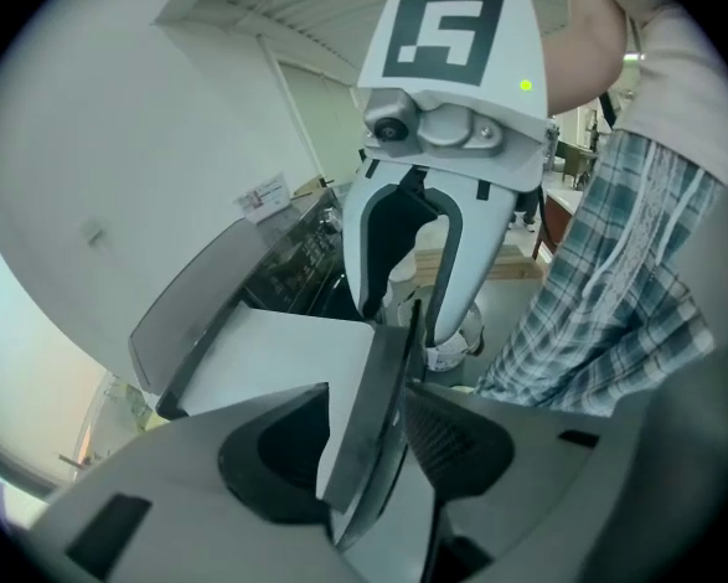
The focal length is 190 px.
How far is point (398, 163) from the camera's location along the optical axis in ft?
0.382

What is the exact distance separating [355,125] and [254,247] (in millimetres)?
4843

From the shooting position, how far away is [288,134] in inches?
57.49

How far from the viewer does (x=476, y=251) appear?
0.332 ft

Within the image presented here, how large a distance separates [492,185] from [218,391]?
332 millimetres

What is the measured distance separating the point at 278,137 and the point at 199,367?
1992mm

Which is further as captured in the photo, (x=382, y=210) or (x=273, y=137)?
(x=273, y=137)

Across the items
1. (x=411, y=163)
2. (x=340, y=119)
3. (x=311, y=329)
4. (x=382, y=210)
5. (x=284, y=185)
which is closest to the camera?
(x=411, y=163)

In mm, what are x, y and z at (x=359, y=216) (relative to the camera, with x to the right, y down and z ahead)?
(-4, -55, 132)

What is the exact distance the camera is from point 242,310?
25.9 centimetres

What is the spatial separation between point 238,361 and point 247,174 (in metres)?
1.482

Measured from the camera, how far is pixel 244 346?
0.220m

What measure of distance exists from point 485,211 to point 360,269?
91mm

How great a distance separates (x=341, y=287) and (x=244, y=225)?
0.410 metres

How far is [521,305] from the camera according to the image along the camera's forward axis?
102.1 centimetres

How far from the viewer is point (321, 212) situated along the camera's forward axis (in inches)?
17.24

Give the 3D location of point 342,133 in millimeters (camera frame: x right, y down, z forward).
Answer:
(-401, -2984, 2898)

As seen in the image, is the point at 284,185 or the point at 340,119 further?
the point at 340,119

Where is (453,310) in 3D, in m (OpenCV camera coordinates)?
(0.055, 0.012, 0.109)

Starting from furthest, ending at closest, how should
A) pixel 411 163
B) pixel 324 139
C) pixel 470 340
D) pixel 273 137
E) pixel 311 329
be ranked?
pixel 324 139 > pixel 273 137 > pixel 470 340 > pixel 311 329 > pixel 411 163

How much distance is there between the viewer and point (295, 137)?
1566 millimetres

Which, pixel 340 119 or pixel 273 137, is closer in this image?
pixel 273 137

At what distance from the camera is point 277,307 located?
1.007ft
